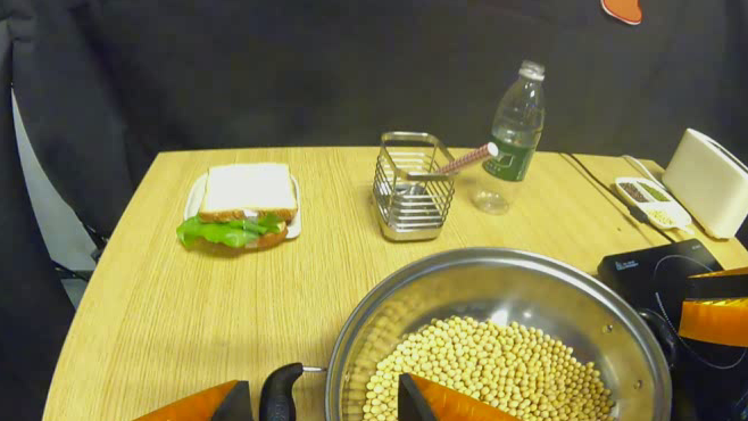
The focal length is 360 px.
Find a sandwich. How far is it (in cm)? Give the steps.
Location: (248, 203)
Endpoints: (200, 205), (297, 205)
Size in pixels = 297 - 200 = 97 px
Real size ≈ 10.4 cm
Distance from the camera = focal length · real size / size in pixels = 360 · 10.4 / 97 = 38.6 cm
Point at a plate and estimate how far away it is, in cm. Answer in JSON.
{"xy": [293, 231], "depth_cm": 41.2}
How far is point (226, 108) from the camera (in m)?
0.604
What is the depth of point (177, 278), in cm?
35.1
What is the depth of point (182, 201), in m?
0.462
